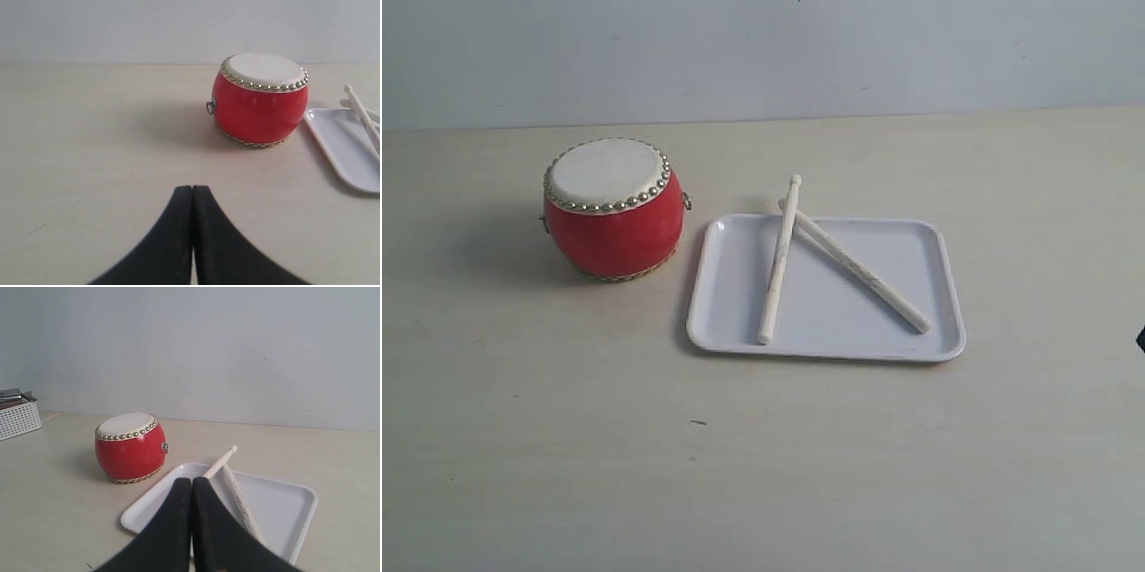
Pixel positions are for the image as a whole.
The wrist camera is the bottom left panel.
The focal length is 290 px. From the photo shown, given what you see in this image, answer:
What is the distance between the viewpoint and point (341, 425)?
62.6cm

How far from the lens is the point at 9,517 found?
1.696ft

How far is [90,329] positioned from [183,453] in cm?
44.5

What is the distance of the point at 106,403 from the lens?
921mm

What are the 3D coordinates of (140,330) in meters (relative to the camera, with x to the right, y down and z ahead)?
(-0.122, -0.215, 0.740)

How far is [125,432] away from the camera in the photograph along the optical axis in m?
0.50

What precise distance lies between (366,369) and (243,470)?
29.9 cm

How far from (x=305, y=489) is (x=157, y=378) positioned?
47.4cm

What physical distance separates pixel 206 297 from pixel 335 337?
10.73 inches

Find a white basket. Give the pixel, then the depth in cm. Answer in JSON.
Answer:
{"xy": [18, 418], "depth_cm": 87.9}

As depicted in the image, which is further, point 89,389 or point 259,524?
point 89,389

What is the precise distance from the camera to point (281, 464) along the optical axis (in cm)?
54.5

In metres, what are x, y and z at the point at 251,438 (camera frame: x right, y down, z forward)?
(0.139, 0.050, 0.659)

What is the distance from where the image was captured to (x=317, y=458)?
1.803ft

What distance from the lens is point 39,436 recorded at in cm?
85.6

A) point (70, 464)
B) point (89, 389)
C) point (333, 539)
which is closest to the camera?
point (333, 539)

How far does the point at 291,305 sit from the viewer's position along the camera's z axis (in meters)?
0.57

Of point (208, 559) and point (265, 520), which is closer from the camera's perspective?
point (208, 559)
